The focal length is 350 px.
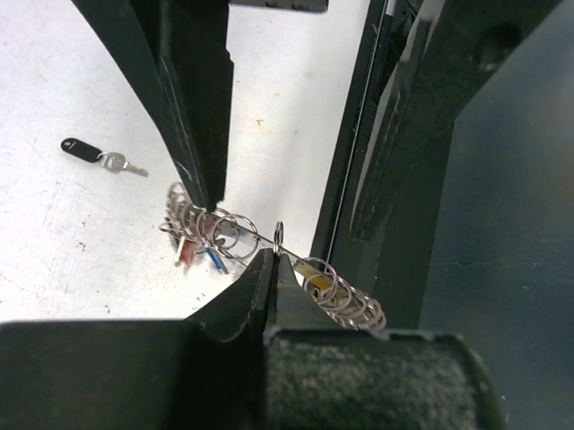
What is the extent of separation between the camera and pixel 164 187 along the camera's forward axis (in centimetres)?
43.3

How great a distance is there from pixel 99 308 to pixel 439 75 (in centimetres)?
43.0

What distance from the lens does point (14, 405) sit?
1.14 inches

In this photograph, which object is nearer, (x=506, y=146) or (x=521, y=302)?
(x=521, y=302)

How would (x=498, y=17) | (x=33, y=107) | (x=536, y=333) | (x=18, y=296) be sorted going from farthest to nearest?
(x=536, y=333) > (x=33, y=107) > (x=18, y=296) > (x=498, y=17)

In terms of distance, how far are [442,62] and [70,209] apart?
44.4 centimetres

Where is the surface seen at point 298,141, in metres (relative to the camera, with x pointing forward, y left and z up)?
(0.468, -0.017, 0.103)

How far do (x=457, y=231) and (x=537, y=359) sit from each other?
7.98 inches

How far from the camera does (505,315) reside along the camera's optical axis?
476 mm

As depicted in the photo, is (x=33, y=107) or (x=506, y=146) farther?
(x=506, y=146)

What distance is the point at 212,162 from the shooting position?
4.97 inches

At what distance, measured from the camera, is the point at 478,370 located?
32 mm

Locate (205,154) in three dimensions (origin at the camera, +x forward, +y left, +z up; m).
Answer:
(0.121, 0.027, 0.022)

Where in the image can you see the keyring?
(350, 301)

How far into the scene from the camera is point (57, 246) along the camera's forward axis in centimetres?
40.6

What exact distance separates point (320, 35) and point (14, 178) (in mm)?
433

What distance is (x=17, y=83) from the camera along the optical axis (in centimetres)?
42.5

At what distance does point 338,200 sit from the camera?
467 millimetres
